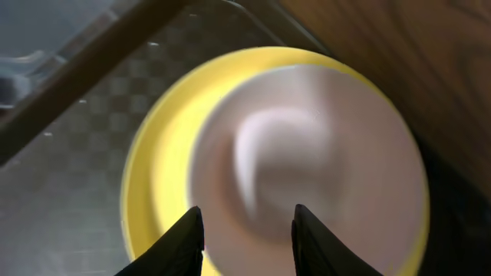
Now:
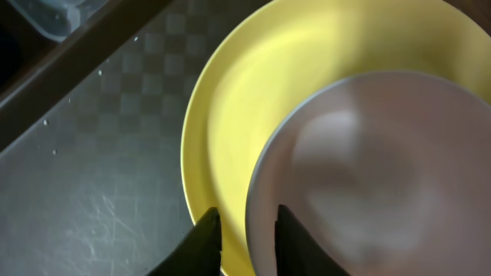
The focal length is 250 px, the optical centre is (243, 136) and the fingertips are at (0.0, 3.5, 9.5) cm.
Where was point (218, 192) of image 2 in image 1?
[159, 229]
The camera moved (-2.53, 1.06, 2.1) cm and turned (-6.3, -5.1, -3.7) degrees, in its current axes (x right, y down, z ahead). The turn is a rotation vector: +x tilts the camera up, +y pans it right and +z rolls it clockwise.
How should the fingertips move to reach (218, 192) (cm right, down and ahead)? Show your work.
In image 1: (159, 229)
Lens distortion: small
With the camera's turn undone = (159, 229) rotated by (6.3, 5.1, 3.7) degrees = (181, 192)
Parallax in x = 181 - 218 = -37 px
Pixels from centre = 181 - 243 = -62 px
Depth = (focal length * move right - pixels from centre * move ahead) / parallax = (250 * (-2.53) - (-62) * 2.1) / (-37) = (-632.5 - (-130.2)) / (-37) = -502.3 / (-37) = 13.6 cm
Right of the camera = (x - centre x) * depth / focal length = (218 - 243) * 13.6 / 250 = -1.4 cm
Down from the camera = (y - centre y) * depth / focal length = (192 - 136) * 13.6 / 250 = 3.0 cm
From the fingertips = (right, down, depth) - fingertips = (-1.4, 3.0, 13.6) - (0.0, 3.5, 9.5) = (-1.4, -0.5, 4.1) cm
Between the fingers? no
